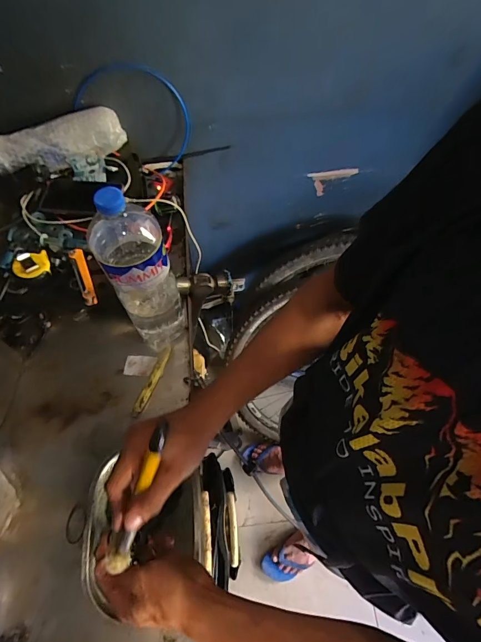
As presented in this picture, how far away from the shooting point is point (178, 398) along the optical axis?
1.950ft

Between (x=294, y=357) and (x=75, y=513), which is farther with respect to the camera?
(x=75, y=513)

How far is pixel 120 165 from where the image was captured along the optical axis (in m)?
0.719

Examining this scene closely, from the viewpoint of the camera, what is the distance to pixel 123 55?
2.180ft

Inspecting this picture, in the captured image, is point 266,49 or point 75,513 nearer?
point 75,513

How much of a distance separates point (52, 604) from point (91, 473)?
163 mm

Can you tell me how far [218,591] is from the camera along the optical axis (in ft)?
1.249

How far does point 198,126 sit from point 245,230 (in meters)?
0.357

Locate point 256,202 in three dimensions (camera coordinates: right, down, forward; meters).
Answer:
(0.046, -0.331, 1.000)

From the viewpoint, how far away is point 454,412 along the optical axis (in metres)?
0.214

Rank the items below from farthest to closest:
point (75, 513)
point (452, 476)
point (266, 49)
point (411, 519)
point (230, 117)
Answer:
point (230, 117) > point (266, 49) > point (75, 513) > point (411, 519) > point (452, 476)

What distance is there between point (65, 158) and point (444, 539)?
0.808 metres

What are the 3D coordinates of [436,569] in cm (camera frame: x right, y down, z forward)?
(13.4, 16.9, 24.5)

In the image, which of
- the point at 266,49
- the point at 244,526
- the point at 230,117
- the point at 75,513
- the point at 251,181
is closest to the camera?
the point at 75,513

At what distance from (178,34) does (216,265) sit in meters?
0.692

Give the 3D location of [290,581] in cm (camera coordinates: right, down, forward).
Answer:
(15.9, 83.1, 114.6)

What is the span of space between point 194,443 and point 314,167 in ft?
2.632

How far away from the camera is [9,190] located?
0.694m

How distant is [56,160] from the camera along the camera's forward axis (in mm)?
696

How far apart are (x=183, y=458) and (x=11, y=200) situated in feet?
2.103

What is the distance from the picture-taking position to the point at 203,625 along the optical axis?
0.347 meters

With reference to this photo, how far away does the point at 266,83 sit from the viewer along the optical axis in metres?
0.669

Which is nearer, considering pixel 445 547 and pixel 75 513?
pixel 445 547
